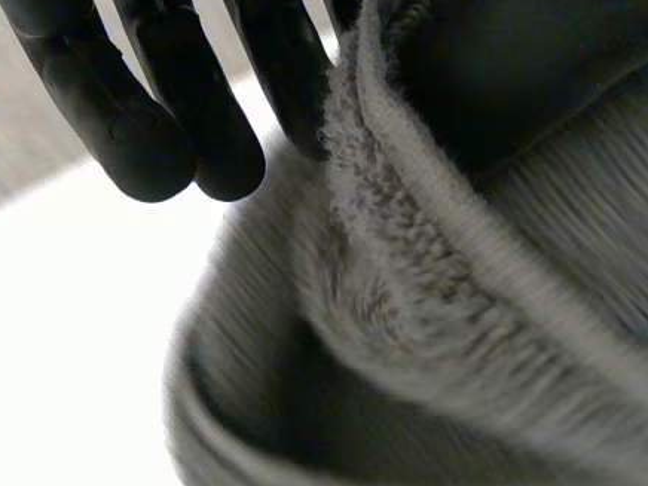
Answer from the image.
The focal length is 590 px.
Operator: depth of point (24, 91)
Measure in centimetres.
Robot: Roughly 58.1 centimetres.
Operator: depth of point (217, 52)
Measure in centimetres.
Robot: Roughly 63.3 centimetres.
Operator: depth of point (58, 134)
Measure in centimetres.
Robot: Roughly 60.7 centimetres.
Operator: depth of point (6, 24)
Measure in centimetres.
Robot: Roughly 55.4 centimetres.
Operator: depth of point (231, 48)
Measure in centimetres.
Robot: Roughly 63.7 centimetres.
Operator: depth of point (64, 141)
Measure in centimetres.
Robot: Roughly 61.1 centimetres.
